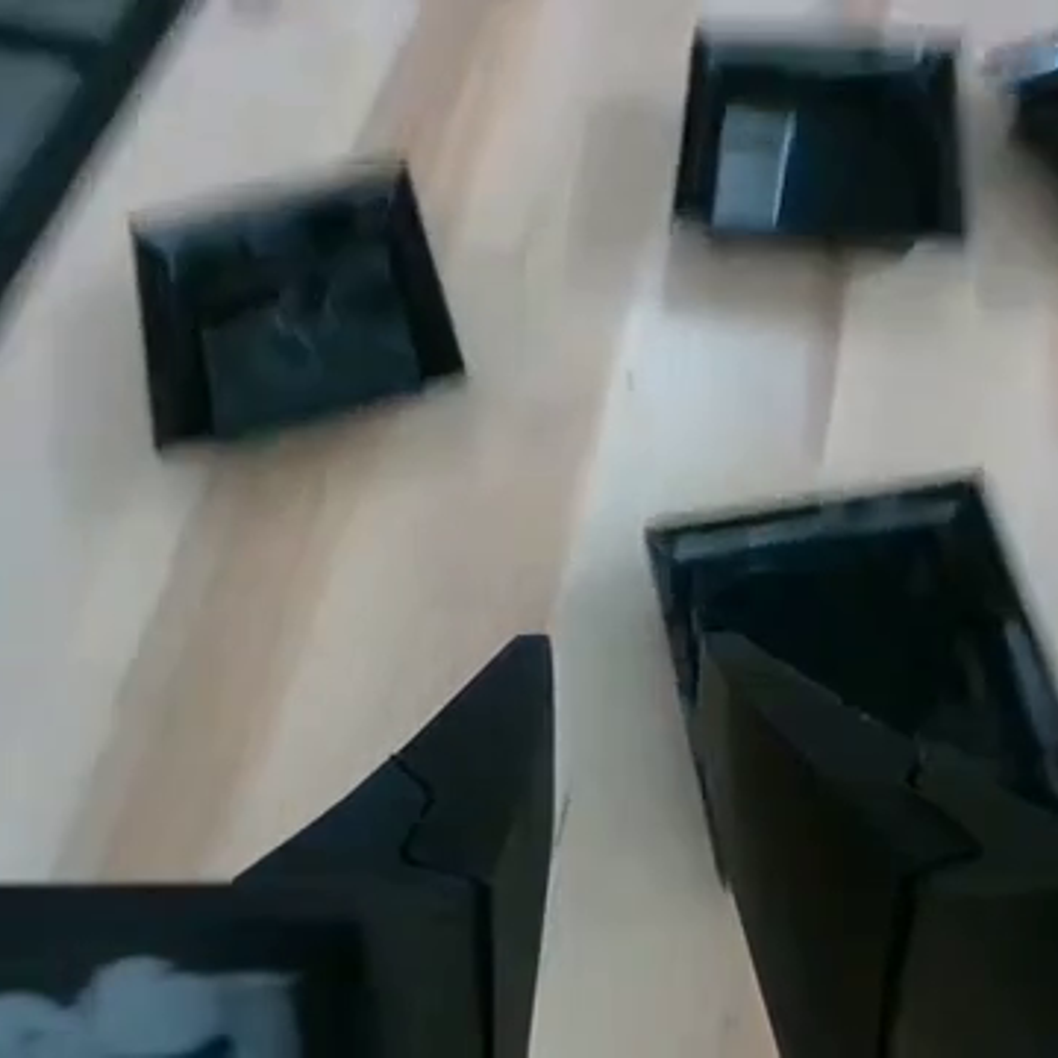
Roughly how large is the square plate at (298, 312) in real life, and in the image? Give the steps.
Physical size ~ 6.1 cm
Opposite edges: (147, 340), (432, 269)
Size in pixels = sqrt((432 - 147)**2 + (340 - 269)**2) = 294 px
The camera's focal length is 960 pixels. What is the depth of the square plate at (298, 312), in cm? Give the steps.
Distance from the camera = focal length * physical size / size in pixels = 960 * 6.1 / 294 = 19.9 cm
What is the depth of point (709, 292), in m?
0.22
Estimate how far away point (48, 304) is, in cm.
22.3
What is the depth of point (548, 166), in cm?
23.5
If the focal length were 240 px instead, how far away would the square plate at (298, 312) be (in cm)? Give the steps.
Distance from the camera = focal length * physical size / size in pixels = 240 * 6.1 / 294 = 5.0 cm
